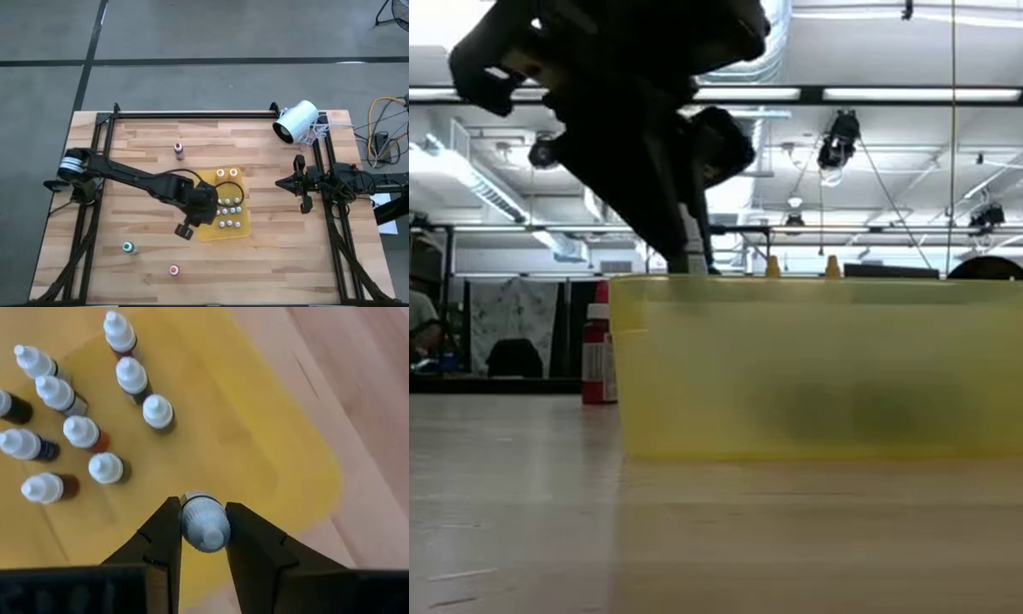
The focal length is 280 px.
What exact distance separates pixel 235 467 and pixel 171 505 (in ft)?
0.352

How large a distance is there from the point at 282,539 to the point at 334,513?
142 mm

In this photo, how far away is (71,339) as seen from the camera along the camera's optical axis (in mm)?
197

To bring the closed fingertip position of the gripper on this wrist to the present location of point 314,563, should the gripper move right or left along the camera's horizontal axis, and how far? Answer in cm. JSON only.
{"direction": "right", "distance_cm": 2.3}

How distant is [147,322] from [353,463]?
7.04 inches

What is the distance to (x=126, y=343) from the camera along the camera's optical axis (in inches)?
6.57

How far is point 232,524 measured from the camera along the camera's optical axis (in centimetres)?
9.2

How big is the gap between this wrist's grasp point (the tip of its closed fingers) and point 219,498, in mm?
85

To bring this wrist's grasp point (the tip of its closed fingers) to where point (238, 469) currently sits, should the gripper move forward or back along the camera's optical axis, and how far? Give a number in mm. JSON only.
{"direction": "forward", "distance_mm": 86}

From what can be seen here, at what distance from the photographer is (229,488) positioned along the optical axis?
0.195 m

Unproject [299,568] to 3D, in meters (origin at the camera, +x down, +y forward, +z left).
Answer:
(0.023, 0.060, -0.020)

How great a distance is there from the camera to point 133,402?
19.6cm

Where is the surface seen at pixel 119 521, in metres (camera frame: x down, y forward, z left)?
(0.043, 0.188, 0.059)

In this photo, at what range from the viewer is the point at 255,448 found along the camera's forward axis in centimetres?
19.8

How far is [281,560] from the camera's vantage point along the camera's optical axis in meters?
0.064

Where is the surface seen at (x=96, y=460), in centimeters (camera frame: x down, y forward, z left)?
(0.0, 14.8, 6.0)

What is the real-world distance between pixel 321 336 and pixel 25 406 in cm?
21.8

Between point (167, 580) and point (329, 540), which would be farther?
point (329, 540)

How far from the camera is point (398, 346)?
0.210 m

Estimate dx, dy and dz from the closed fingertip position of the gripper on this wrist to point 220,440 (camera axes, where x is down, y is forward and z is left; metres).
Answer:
(-0.034, 0.087, -0.010)

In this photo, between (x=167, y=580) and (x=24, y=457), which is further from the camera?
(x=24, y=457)

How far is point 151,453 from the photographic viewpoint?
0.635 feet

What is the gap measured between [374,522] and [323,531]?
36 mm

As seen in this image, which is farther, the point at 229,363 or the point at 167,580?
the point at 229,363

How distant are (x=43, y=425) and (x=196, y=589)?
15.9cm
